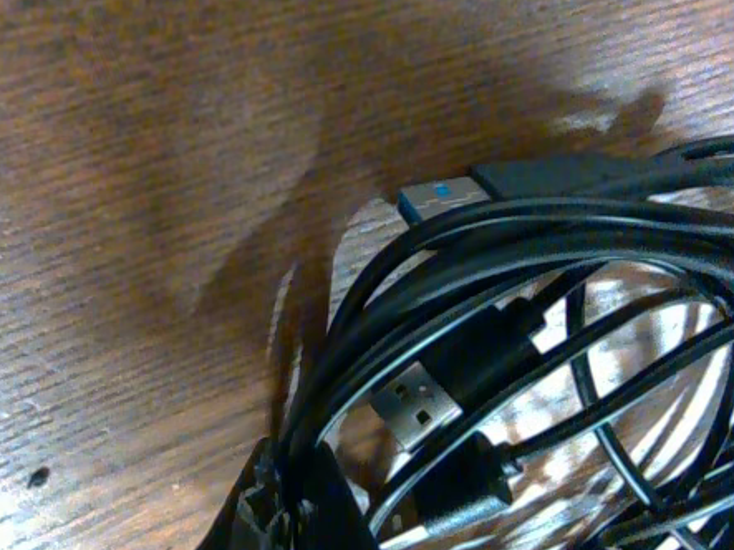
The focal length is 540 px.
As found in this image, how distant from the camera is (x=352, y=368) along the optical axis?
0.082 meters

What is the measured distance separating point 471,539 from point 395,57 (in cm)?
11.3

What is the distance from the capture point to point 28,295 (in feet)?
0.236

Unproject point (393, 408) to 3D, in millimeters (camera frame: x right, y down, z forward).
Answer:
(4, 23, 95)

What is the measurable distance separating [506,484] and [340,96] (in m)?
0.073

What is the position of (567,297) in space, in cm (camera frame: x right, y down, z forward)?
(3.9, 0.4, 11.0)

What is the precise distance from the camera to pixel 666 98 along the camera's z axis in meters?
0.105

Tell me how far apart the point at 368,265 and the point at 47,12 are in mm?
56

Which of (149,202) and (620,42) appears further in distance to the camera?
(620,42)

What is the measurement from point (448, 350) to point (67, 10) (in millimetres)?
75

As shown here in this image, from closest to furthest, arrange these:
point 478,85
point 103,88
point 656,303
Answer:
point 103,88 → point 478,85 → point 656,303

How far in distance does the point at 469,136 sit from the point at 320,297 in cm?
3.6

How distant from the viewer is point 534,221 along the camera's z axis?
81 millimetres

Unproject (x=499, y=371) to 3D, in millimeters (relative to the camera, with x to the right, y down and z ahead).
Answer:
(22, 17, 95)

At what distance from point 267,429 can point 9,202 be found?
0.057 metres

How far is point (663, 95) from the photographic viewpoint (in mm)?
105

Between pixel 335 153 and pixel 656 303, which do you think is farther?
pixel 656 303

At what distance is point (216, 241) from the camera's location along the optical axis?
81mm

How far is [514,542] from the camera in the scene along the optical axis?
0.468 feet

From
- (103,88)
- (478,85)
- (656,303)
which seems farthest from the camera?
(656,303)

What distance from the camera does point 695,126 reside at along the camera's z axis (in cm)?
11.1

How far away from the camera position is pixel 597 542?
147 mm

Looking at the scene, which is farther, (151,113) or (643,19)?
(643,19)
